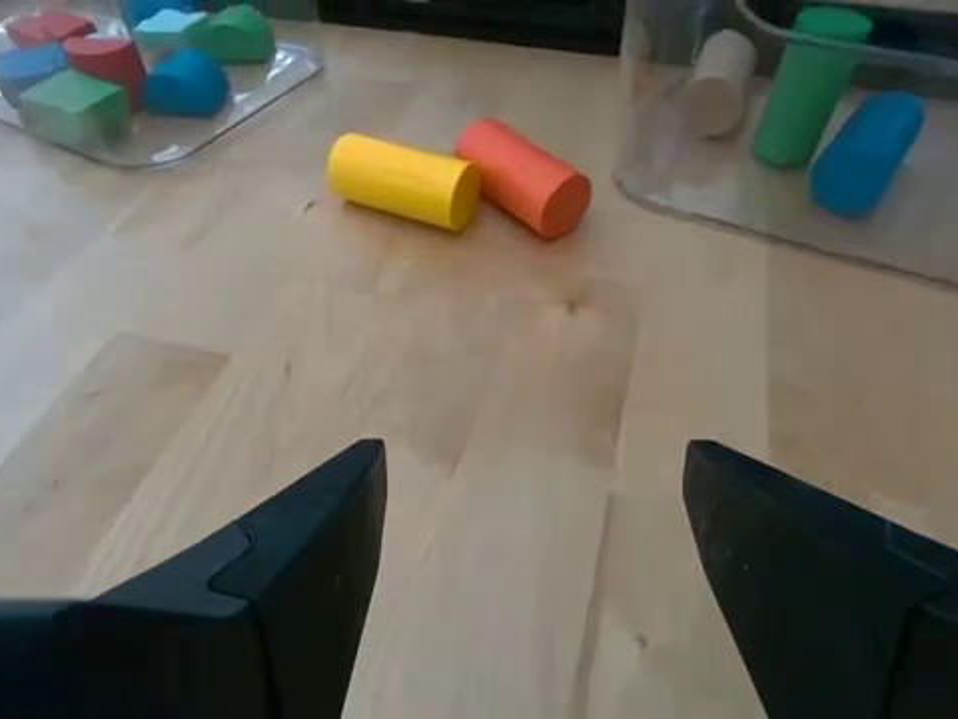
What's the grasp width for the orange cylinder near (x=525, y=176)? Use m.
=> 0.030 meters
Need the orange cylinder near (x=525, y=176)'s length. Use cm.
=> 6.6 centimeters
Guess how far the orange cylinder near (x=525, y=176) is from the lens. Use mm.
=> 267 millimeters
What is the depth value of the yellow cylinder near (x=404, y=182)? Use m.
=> 0.271 meters
